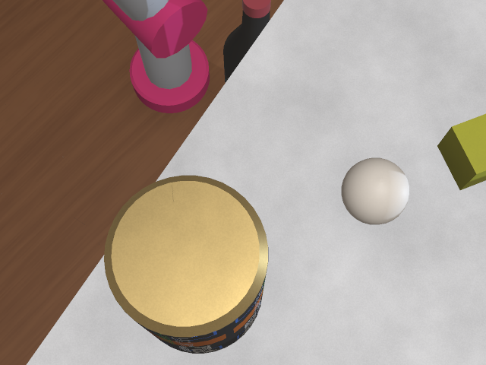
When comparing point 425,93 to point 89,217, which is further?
point 89,217

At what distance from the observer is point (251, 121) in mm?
444

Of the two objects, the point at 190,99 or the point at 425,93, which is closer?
the point at 425,93

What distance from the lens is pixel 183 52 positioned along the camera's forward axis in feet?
2.955

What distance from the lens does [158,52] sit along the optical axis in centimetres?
82.1

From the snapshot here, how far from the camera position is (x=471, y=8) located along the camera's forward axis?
0.469m

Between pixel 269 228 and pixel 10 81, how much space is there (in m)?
0.715

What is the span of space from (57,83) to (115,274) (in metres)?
0.767

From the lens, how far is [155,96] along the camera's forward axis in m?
0.969

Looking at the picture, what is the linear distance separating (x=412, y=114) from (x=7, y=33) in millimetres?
776

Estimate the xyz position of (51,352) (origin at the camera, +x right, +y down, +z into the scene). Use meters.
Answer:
(-0.111, 0.099, 0.400)

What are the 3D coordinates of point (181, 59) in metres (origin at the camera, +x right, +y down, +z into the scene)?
(-0.081, -0.163, 0.914)

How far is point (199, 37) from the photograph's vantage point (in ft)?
3.401

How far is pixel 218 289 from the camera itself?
0.301m

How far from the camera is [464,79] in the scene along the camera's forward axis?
1.486 ft

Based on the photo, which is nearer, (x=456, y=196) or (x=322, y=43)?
(x=456, y=196)

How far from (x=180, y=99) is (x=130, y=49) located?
132mm

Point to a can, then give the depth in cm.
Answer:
(188, 262), 30.4 cm
